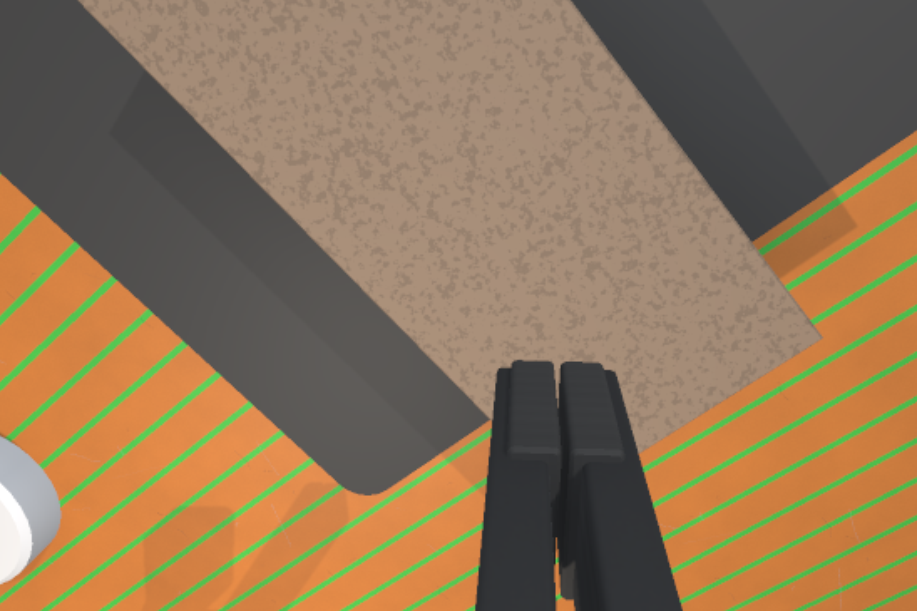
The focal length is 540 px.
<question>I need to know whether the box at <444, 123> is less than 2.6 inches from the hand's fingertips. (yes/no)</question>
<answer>No.</answer>
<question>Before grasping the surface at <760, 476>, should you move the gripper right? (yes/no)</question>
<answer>Yes.</answer>
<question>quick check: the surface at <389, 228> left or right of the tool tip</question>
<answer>left</answer>
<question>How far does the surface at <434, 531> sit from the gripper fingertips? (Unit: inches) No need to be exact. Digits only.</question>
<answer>9</answer>
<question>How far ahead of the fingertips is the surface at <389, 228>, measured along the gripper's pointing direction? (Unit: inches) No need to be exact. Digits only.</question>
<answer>4</answer>
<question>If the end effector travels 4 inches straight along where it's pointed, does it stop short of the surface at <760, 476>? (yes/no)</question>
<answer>Yes.</answer>
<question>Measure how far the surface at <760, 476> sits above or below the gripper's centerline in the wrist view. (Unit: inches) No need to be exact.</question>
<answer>down by 5</answer>
